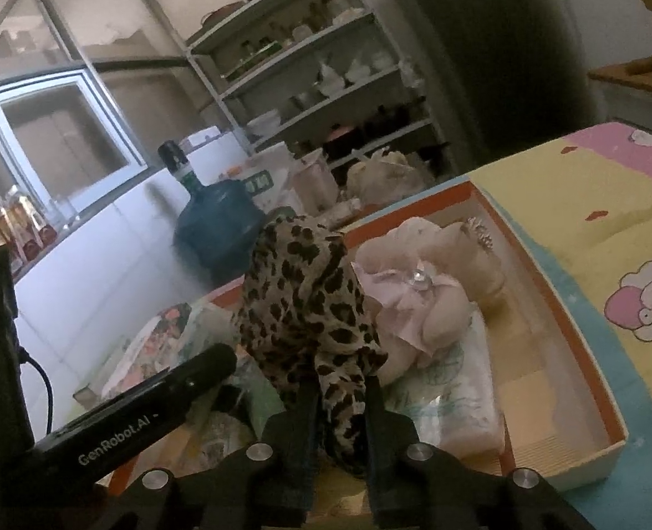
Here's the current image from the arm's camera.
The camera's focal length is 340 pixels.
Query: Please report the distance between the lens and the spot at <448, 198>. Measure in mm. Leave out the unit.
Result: 260
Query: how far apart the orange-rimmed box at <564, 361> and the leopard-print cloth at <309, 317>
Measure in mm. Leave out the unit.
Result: 111
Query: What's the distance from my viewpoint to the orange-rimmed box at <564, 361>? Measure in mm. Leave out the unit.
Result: 117
